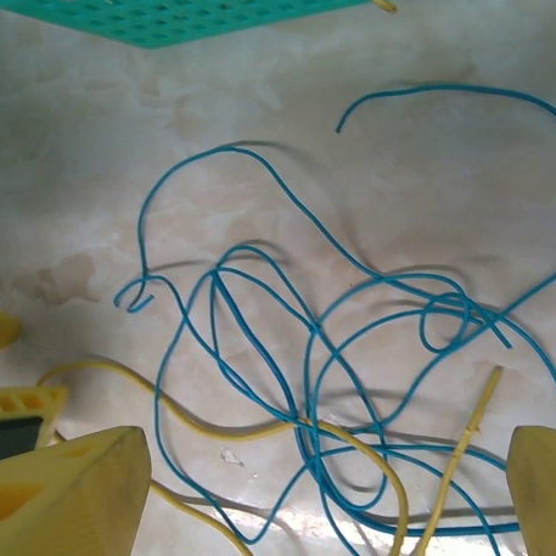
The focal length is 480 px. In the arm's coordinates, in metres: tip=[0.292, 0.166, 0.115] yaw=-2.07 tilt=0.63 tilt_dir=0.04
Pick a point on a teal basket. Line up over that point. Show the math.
Teal basket: pixel (144, 9)
Going straight down, the gripper lands at: (419, 378)
Gap right in the picture ≈ -0.095 m
Gap up in the picture ≈ 0.144 m
Picture right, in the arm's axes = (cos(yaw), sin(yaw)) = (cos(-2.07), sin(-2.07)) = (-0.479, -0.878)
Picture up, in the arm's axes = (-sin(yaw), cos(yaw)) = (0.878, -0.479)
Move = gap right · picture right + gap up · picture up = -0.095 · (-0.479, -0.878) + 0.144 · (0.878, -0.479) = (0.172, 0.014) m
New position = tip + move = (0.292, 0.166) + (0.172, 0.014) = (0.464, 0.180) m
Length of the move = √(0.172² + 0.014²) = 0.173 m
Lined up before moving (within 0.02 m)? 0.173 ≥ 0.02, so no
